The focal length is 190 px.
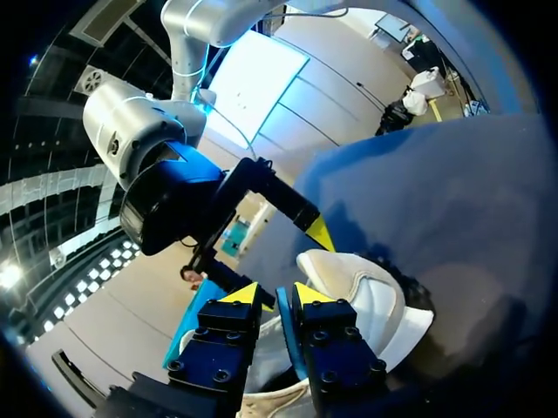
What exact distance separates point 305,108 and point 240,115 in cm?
81.5

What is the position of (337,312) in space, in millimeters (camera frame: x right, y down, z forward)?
(28, 45, 72)

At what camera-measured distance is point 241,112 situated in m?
1.46

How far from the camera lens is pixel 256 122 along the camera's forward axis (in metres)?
1.51

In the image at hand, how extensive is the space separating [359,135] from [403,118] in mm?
607

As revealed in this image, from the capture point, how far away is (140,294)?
5.314ft

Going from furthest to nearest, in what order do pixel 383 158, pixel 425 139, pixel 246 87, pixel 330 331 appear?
pixel 246 87
pixel 383 158
pixel 425 139
pixel 330 331

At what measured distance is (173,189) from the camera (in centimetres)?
9.6

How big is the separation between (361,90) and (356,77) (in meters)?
0.18

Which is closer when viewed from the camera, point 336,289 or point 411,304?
point 336,289

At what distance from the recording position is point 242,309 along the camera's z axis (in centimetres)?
7.9

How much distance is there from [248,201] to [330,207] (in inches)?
77.50

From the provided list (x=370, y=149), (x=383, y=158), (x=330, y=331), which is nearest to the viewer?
(x=330, y=331)

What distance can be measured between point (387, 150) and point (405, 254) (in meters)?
0.24

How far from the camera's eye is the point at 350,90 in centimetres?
174.6

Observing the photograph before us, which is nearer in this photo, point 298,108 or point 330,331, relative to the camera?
point 330,331

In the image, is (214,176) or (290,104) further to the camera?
(290,104)

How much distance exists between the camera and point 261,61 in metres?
1.15

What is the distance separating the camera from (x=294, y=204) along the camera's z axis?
0.492 ft

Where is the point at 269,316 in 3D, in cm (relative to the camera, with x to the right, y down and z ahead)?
(-1.6, 22.0, 35.0)

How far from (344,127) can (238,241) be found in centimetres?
178.0

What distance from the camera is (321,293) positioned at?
9.9cm

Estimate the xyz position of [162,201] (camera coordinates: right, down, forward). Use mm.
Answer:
(-66, -7, 91)
